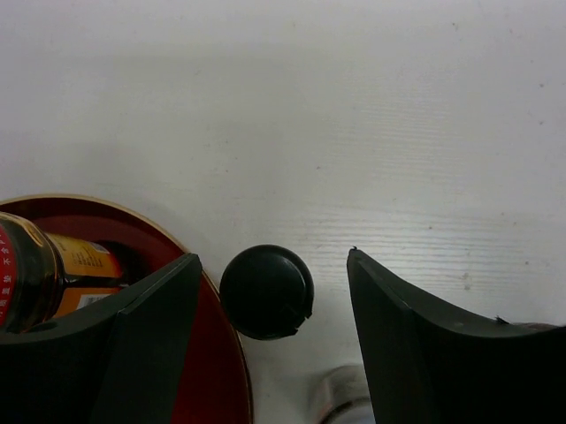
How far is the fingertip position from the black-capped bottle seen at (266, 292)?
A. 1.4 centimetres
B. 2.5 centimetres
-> A. 1.4 centimetres
